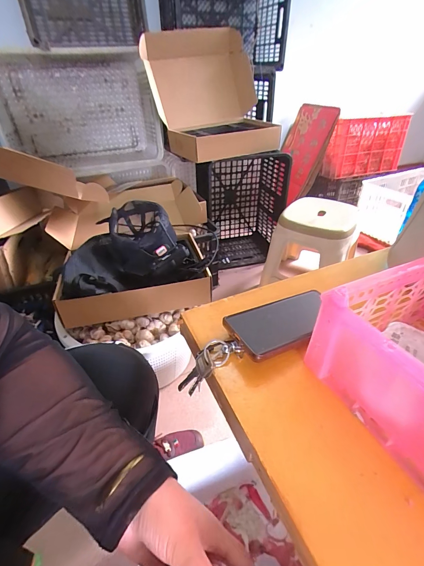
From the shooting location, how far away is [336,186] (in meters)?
1.624

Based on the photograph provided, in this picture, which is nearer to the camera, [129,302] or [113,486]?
[113,486]

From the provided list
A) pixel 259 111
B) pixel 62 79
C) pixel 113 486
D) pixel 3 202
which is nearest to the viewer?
pixel 113 486

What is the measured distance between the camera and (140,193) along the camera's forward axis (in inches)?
39.99

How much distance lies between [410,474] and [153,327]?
56.7 centimetres

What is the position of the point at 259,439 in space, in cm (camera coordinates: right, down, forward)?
(4.4, 14.4, 26.9)

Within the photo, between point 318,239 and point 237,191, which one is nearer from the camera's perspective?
point 318,239

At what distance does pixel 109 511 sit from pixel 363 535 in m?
0.195

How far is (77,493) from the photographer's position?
0.250 meters

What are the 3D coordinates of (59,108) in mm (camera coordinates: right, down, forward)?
(-582, -668, 1114)

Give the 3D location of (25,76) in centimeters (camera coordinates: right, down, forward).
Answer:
(-65.2, -72.4, 102.1)

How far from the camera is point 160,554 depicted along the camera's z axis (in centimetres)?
21.5

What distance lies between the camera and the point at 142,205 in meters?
0.805

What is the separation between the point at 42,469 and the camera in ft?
0.858

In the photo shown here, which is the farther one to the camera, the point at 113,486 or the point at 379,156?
the point at 379,156

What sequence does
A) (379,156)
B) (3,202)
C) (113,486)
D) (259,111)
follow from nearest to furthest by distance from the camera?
(113,486)
(3,202)
(259,111)
(379,156)

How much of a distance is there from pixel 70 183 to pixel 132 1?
69.3cm

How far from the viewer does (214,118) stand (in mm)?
1203

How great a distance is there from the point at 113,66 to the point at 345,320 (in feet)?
3.922

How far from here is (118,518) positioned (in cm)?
23.1

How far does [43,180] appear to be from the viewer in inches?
28.49

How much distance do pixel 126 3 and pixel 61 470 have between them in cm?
129.7

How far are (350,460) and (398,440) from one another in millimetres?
45
